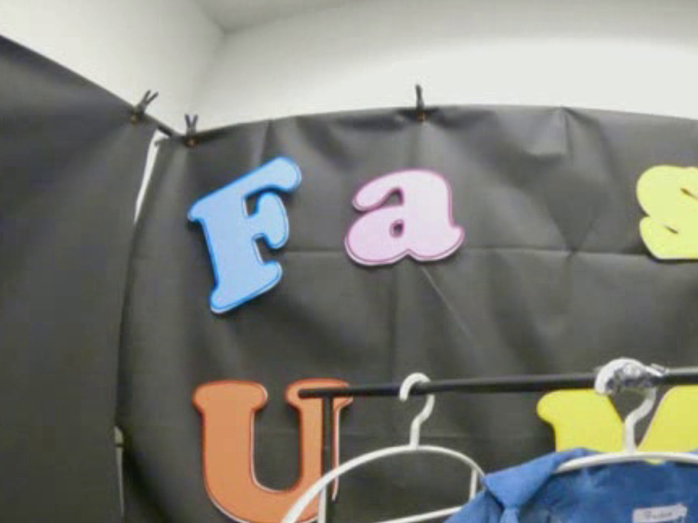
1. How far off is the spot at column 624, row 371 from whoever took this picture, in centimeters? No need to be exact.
about 37 centimeters
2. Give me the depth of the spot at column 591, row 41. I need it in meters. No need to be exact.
about 1.42 meters
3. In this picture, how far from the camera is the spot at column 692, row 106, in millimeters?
about 1066 millimeters
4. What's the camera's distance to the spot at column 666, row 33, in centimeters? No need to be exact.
about 129 centimeters
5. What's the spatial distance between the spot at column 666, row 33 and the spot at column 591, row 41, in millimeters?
about 246 millimeters
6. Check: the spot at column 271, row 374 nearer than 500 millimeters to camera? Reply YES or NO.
NO
